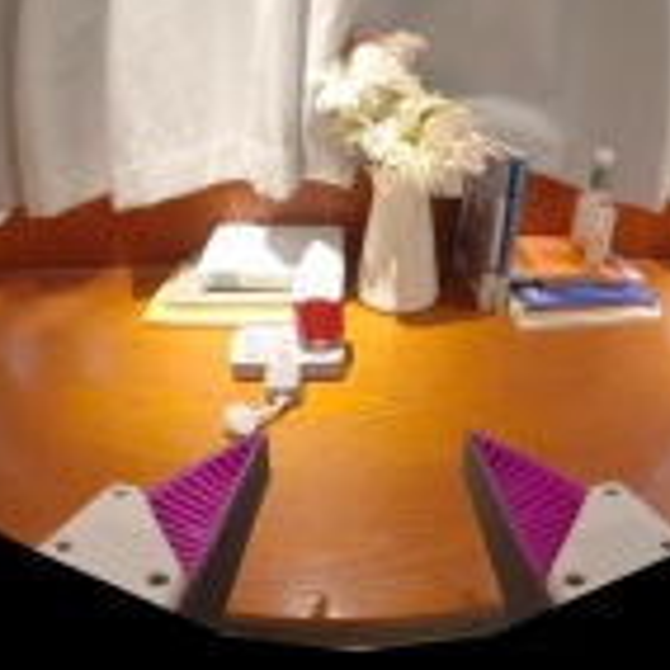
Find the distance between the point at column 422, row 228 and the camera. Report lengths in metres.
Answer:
0.562 metres
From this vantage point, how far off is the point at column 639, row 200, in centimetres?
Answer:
53.3 centimetres
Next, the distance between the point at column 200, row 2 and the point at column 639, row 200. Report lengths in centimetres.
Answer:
79.0 centimetres
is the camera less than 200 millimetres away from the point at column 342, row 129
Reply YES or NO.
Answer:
NO
